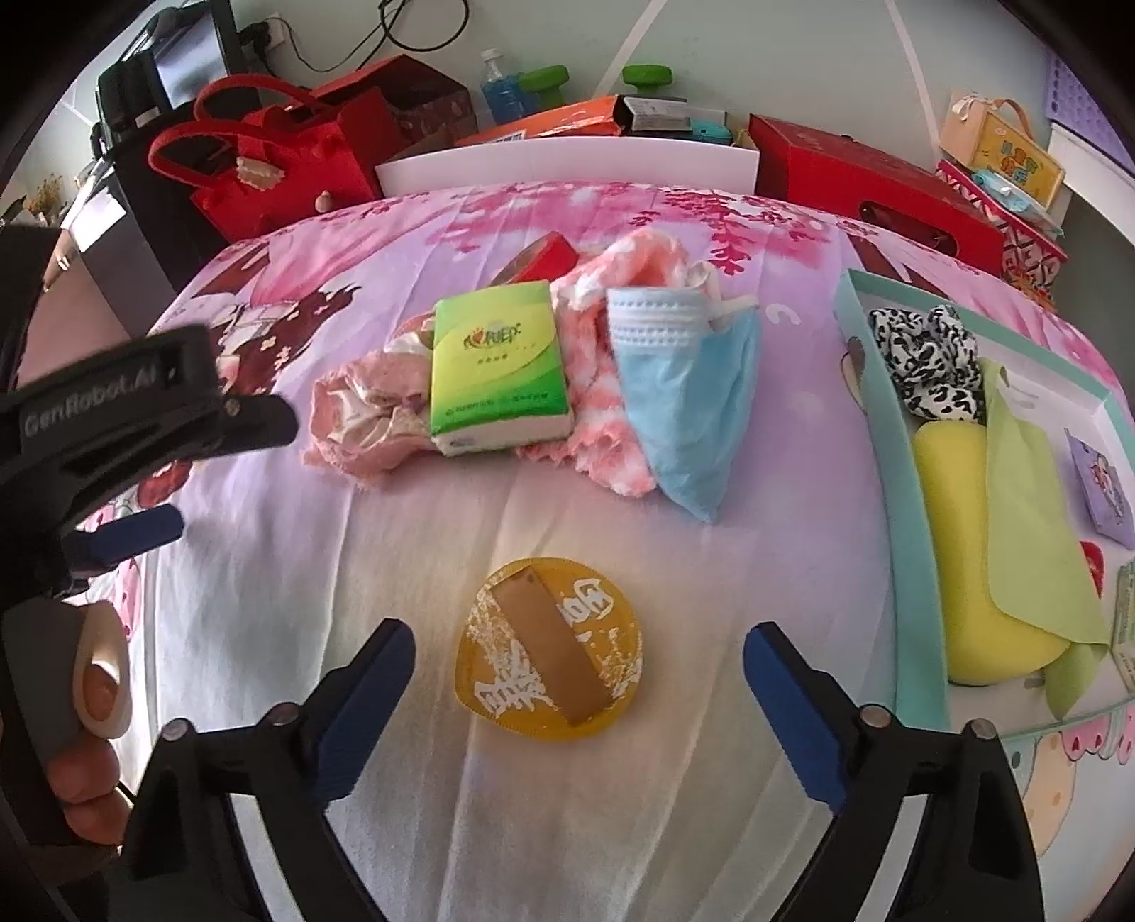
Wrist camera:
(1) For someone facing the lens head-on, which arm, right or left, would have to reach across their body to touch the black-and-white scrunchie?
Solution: Right.
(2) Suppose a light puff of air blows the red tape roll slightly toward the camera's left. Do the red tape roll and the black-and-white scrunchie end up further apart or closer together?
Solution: Further apart.
